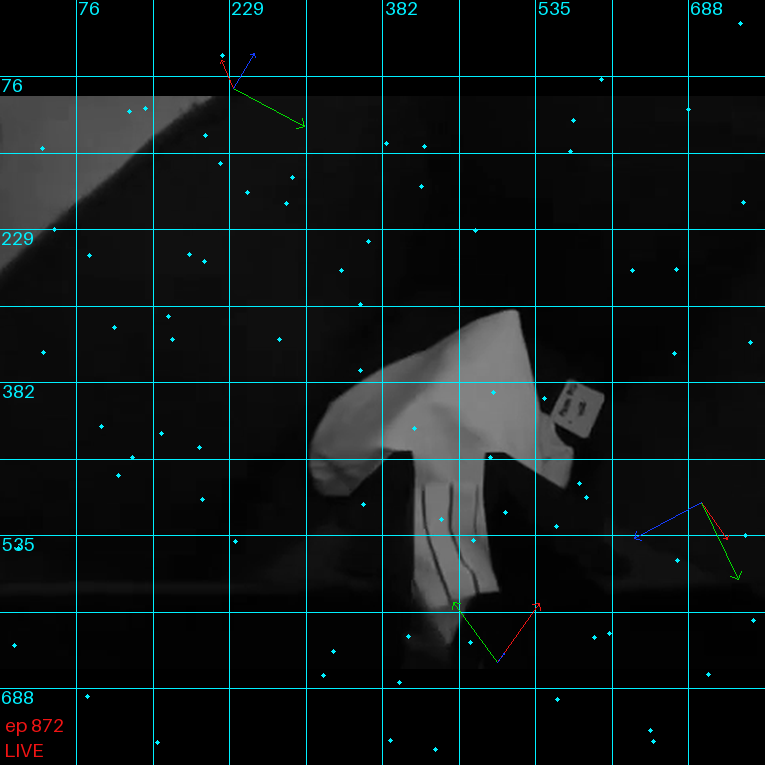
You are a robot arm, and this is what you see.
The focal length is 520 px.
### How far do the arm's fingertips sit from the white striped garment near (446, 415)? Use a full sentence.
From the end effector fingertips to the white striped garment near (446, 415) it is 22.7 cm.

